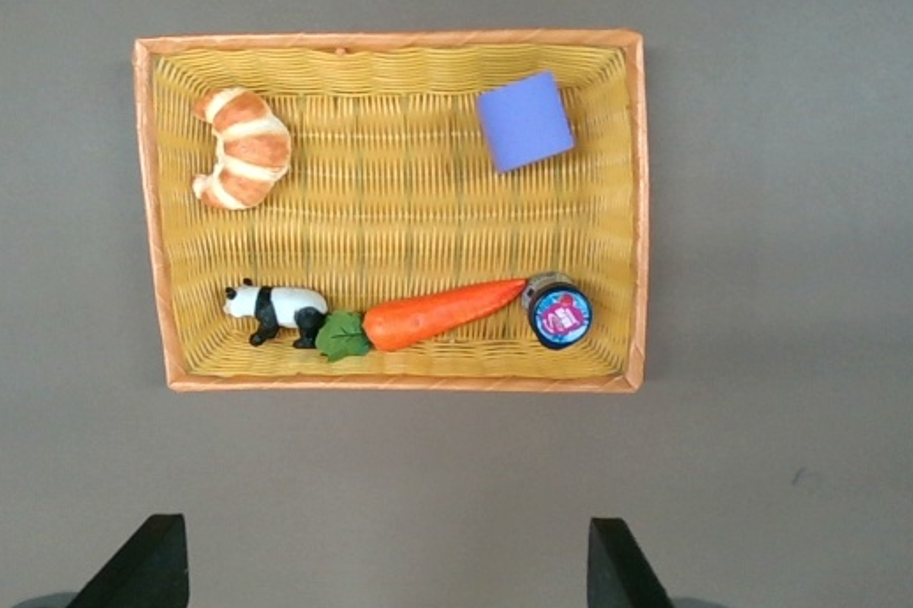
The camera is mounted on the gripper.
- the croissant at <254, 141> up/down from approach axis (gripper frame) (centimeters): up by 15.5
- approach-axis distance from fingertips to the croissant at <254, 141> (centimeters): 39.9
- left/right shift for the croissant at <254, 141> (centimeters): left by 13.2
